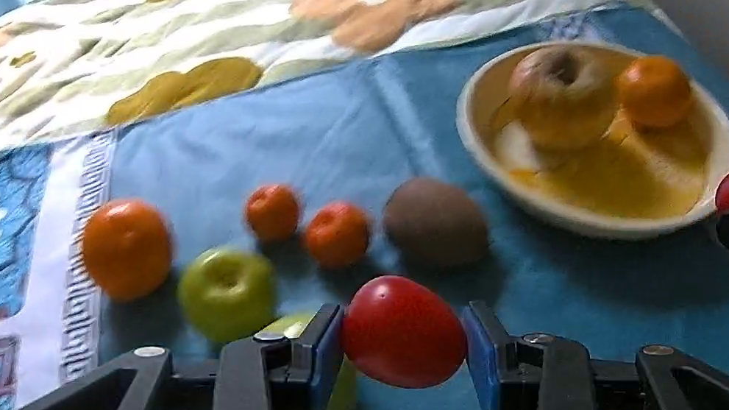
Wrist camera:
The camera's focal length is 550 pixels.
Which way should the wrist shift in the image, right or left, to go from hovering above the orange located at (126,245) to hovering above the red tomato located at (400,334)? right
Hit the orange located at (126,245) from its left side, as seen in the image: would it move toward the picture's middle? yes
